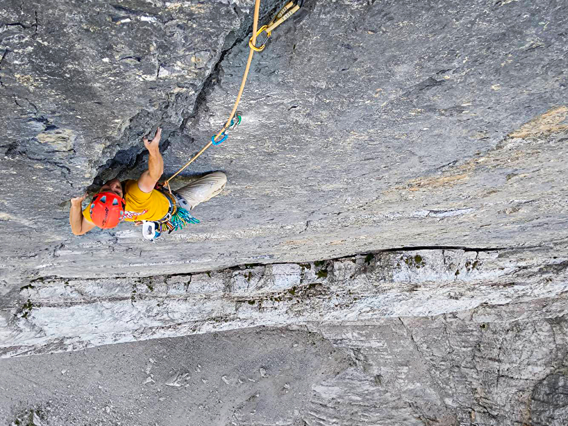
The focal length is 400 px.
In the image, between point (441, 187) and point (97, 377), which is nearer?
point (441, 187)

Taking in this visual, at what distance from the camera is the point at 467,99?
2.71 metres

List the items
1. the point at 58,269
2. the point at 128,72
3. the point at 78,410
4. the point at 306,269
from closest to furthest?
1. the point at 128,72
2. the point at 58,269
3. the point at 306,269
4. the point at 78,410

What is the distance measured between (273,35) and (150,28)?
0.68m

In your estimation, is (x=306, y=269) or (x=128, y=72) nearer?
(x=128, y=72)

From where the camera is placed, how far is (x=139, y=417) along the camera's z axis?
31.2ft

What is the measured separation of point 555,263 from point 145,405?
926 centimetres

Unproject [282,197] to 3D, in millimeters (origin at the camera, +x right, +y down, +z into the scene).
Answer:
(-16, -161, 4277)

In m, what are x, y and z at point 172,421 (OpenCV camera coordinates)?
(-2.77, 5.20, 9.76)

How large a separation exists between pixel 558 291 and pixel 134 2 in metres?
7.81

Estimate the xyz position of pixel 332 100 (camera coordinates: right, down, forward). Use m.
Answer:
(0.34, -0.77, 2.75)

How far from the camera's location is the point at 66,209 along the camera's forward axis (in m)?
3.71

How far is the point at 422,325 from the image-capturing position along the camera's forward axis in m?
8.80

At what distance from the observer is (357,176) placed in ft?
12.7

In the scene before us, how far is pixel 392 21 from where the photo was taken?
83.5 inches

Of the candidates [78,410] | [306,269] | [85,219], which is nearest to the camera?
[85,219]

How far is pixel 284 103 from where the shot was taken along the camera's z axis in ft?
9.04

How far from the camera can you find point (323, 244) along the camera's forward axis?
593 centimetres

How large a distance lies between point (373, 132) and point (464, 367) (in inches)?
301

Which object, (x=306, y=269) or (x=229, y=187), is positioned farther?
(x=306, y=269)

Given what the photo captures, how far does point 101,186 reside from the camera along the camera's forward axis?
3526 mm

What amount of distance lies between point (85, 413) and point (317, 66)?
10.1m

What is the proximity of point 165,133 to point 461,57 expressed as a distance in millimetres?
2078
